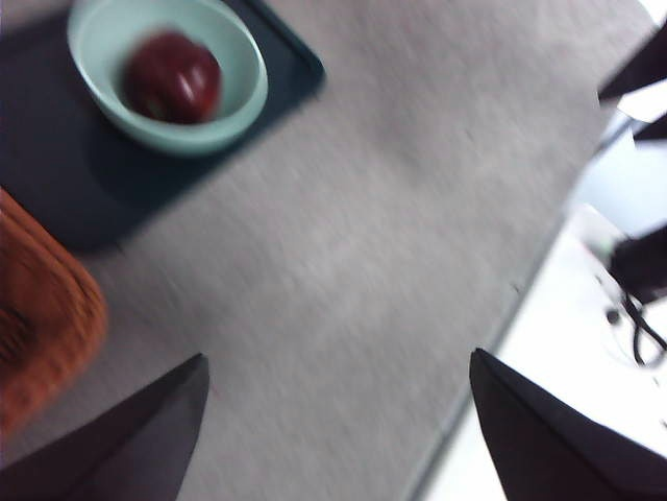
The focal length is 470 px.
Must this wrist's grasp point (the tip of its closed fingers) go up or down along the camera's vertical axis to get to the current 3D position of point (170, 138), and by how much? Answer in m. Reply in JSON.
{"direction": "up", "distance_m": 0.103}

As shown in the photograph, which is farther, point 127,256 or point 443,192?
point 443,192

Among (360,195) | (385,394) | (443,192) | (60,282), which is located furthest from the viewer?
(443,192)

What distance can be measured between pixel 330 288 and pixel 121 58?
0.230m

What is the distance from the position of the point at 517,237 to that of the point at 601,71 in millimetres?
332

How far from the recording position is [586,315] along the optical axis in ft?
1.489

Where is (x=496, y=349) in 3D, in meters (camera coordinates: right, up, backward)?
(0.132, -0.084, -0.405)

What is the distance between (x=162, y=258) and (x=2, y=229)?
100 millimetres

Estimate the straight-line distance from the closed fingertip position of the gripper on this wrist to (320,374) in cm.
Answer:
22.5

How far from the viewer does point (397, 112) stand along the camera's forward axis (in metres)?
0.462

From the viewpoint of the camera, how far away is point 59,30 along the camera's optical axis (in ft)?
1.177

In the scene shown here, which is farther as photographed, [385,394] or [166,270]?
[385,394]

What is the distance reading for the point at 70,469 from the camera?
0.241 feet

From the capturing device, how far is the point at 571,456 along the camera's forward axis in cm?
7.7

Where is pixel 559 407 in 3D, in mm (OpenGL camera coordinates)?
(41, -30, -90)

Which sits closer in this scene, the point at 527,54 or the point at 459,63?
the point at 459,63

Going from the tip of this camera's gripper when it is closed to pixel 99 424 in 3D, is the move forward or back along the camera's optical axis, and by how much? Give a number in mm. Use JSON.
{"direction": "back", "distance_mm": 36}

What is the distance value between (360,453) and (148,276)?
189mm

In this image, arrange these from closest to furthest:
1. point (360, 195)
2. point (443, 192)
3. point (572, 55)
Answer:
1. point (360, 195)
2. point (443, 192)
3. point (572, 55)

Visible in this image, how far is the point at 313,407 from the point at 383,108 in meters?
0.284

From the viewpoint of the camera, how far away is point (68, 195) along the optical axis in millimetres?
316

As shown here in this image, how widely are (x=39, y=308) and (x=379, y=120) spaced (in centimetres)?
31.7

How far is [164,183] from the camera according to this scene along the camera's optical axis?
0.345m

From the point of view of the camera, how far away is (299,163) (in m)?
0.398

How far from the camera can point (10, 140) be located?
31.5cm

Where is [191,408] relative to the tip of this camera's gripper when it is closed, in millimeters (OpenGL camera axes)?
(-35, -6, 14)

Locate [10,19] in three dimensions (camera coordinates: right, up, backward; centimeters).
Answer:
(-24.4, 17.1, -34.7)
